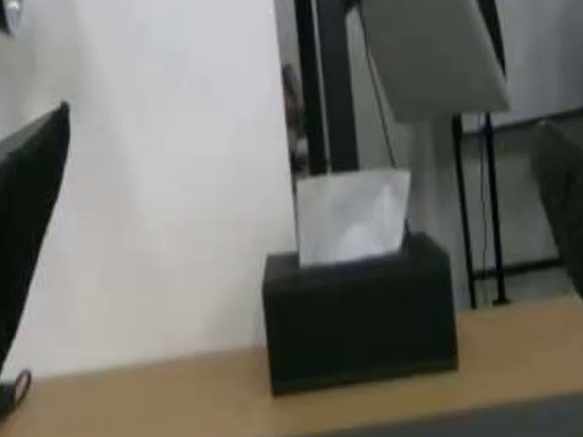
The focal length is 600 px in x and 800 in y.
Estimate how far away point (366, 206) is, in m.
0.69
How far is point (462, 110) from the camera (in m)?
1.93
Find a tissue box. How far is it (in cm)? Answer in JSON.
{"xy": [371, 319], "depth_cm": 63.8}
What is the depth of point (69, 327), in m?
0.82
